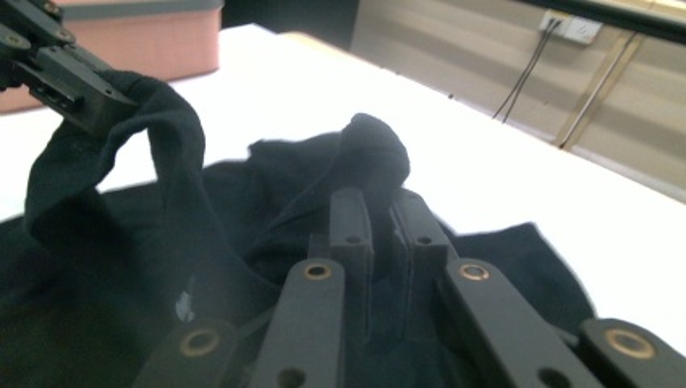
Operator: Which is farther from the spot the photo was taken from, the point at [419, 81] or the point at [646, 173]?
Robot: point at [419, 81]
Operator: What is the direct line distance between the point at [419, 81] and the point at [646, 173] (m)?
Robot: 0.91
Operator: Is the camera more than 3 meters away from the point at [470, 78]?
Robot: nope
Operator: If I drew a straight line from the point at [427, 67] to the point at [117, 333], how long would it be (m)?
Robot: 1.57
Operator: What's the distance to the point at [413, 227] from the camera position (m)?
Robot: 0.09
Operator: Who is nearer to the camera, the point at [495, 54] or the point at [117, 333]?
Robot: point at [117, 333]
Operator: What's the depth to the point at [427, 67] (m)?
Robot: 1.53
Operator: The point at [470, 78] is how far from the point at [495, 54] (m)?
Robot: 0.13
